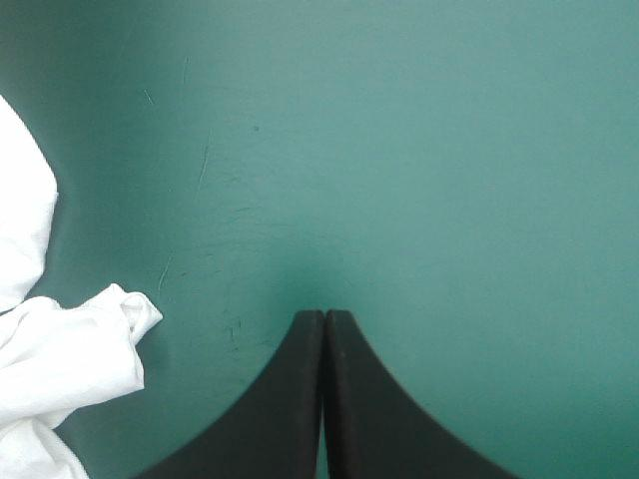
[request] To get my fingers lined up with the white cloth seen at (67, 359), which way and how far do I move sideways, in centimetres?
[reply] 15.1 to the left
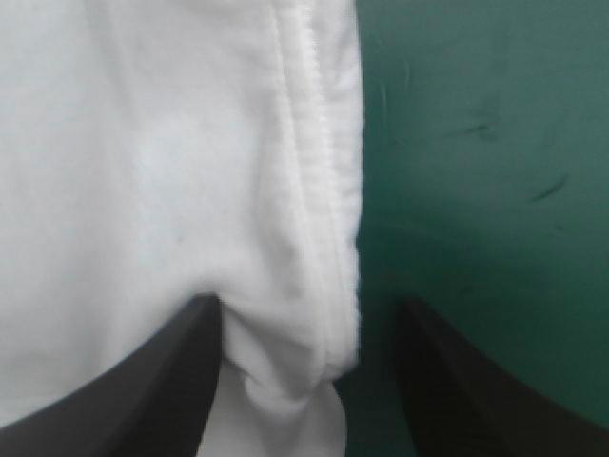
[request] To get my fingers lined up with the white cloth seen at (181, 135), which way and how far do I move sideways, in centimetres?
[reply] 3.1 to the left
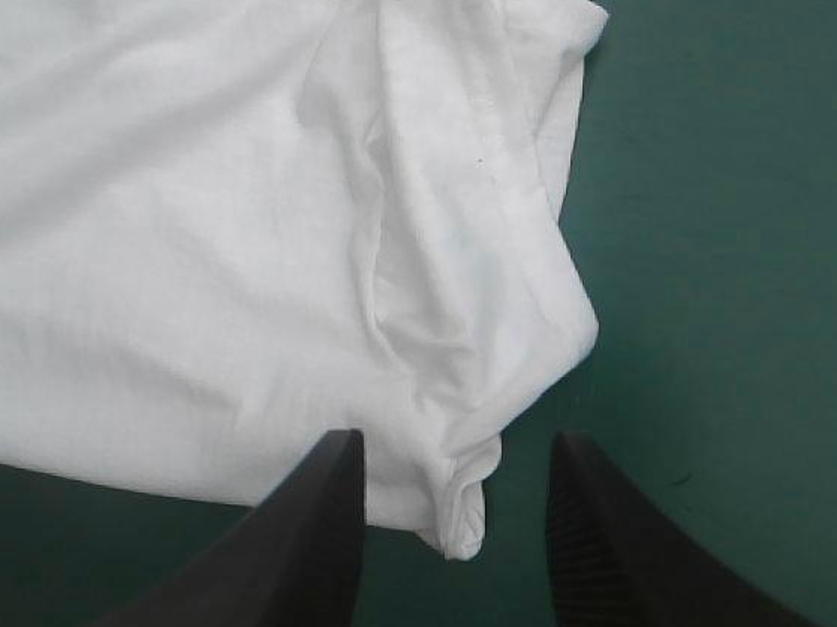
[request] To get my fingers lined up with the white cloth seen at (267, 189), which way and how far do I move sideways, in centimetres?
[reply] 7.4 to the left
